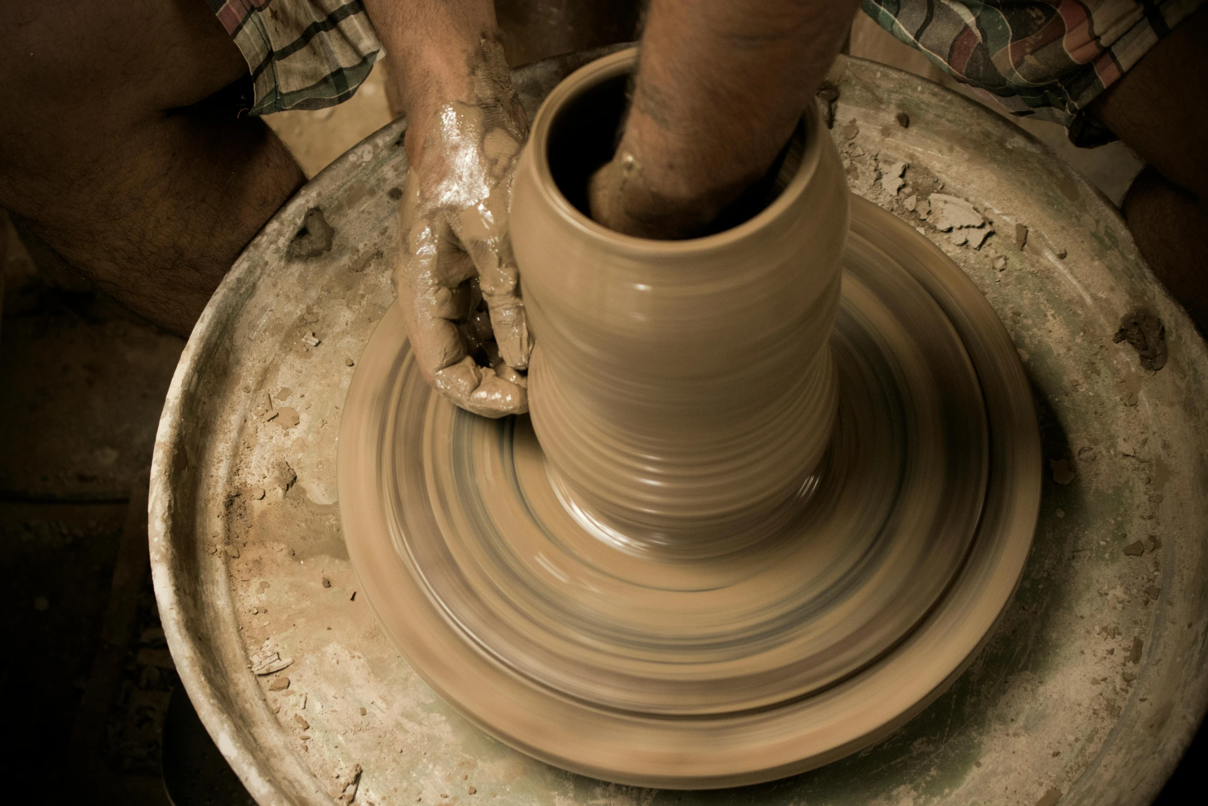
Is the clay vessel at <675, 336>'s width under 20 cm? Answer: Yes.
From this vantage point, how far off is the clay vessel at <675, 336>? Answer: 60.2 cm.
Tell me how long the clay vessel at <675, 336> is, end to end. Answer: 23.0 cm.
